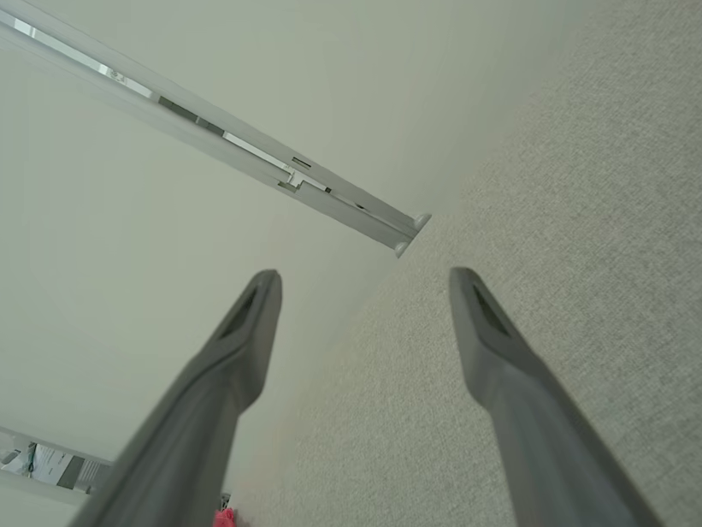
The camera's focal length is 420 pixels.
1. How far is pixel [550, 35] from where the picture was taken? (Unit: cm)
64.0 centimetres
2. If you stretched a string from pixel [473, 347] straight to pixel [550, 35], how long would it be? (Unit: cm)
72.5 centimetres
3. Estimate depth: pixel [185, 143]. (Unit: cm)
72.9 centimetres
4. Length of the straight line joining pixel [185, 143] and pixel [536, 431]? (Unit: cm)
77.1 centimetres
